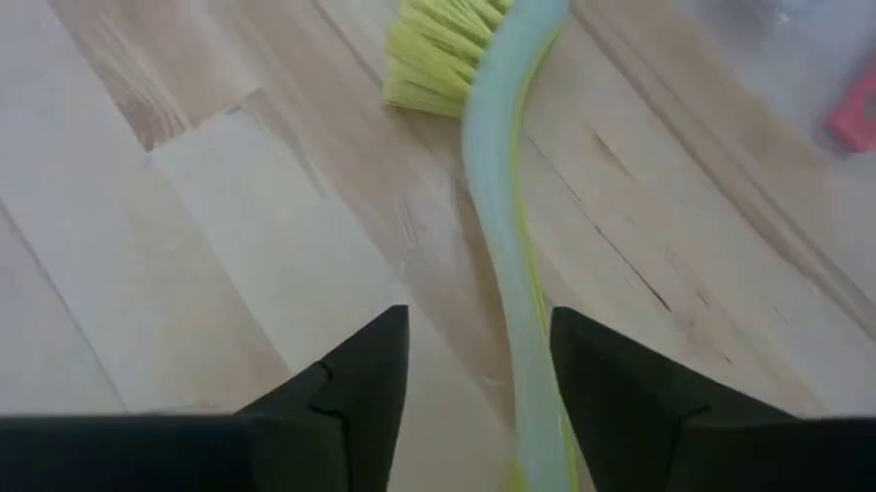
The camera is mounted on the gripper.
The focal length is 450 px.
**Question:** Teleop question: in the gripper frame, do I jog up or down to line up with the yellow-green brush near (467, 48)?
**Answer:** Up

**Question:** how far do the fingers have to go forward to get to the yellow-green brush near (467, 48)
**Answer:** Around 5.7 centimeters

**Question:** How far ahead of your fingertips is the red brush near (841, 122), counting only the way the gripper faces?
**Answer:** Around 8.1 centimeters

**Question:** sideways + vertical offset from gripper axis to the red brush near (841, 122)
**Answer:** Right: 14.5 centimeters and up: 4.2 centimeters

